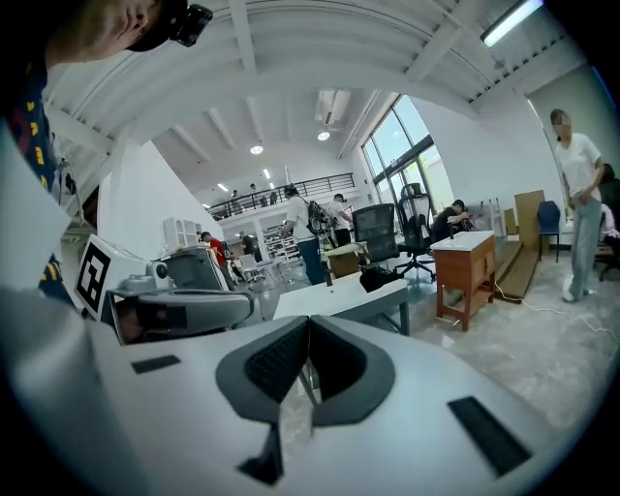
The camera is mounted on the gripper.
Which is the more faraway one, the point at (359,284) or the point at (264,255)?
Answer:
The point at (264,255).
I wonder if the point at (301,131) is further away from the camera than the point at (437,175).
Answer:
Yes.
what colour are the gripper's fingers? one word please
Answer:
black
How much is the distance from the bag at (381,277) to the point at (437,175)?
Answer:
~4.32 m.
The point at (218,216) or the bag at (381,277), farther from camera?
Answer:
The point at (218,216).
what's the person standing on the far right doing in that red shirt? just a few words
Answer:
the shirt's white, and they're just standing
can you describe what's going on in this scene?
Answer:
it's a fisheye view past a gripper into a big, bright room with white walls, tall windows and a railed upper level. several people are standing or sitting around, with desks and office chairs spread across the floor. someone is leaning in close at the top left, wearing a device on their head.
